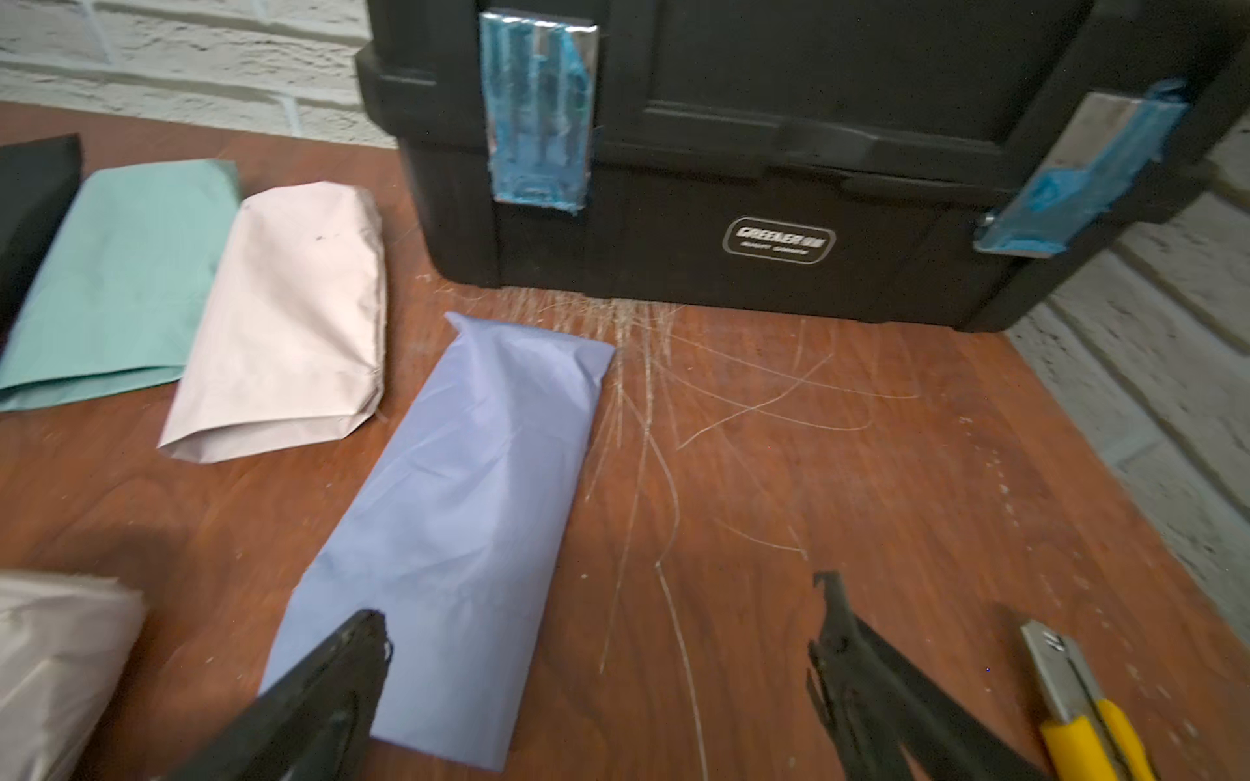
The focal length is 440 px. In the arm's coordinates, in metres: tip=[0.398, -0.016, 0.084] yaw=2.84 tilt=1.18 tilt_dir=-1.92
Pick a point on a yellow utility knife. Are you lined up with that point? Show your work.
Yellow utility knife: at (1096, 746)
Where the gripper would land if it went straight down: (587, 694)
Offset right in the image ~ 0.174 m
Offset up in the image ~ -0.012 m
Image right, in the arm's axes = (cos(yaw), sin(yaw)) = (cos(2.84), sin(2.84)) = (-0.955, 0.297)
Image up, in the arm's axes = (-sin(yaw), cos(yaw)) = (-0.297, -0.955)
Move = offset right * image right + offset up * image up = 0.174 * (-0.955, 0.297) + (-0.012) * (-0.297, -0.955) = (-0.163, 0.063) m
New position = tip + move = (0.398, -0.016) + (-0.163, 0.063) = (0.235, 0.047) m
Distance to move = sqrt((-0.163)**2 + 0.063**2) = 0.175 m
Lined up (within 0.02 m)? 0.175 >= 0.02, so no
